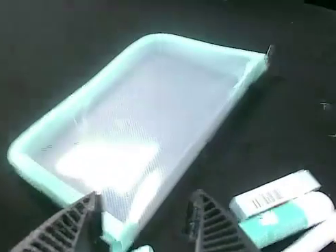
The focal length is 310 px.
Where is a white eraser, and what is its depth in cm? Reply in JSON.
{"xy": [276, 193], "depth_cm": 21.9}
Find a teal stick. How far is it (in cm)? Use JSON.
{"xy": [286, 215], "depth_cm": 20.7}
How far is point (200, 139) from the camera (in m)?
0.251
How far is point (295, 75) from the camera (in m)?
0.305
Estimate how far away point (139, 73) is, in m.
0.315
